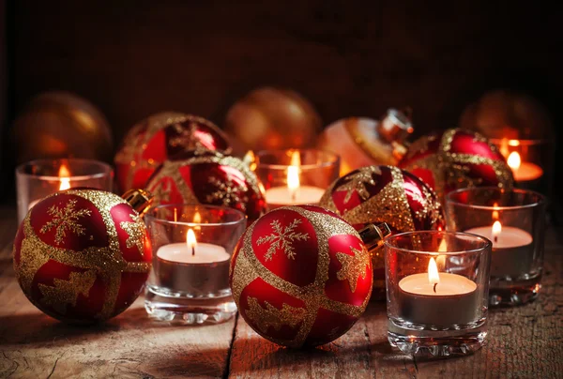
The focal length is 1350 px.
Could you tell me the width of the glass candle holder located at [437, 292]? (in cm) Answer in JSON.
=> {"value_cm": 4.8}
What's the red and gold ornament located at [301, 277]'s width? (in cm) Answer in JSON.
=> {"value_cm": 6.6}
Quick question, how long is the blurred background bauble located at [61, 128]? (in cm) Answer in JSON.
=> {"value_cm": 7.1}
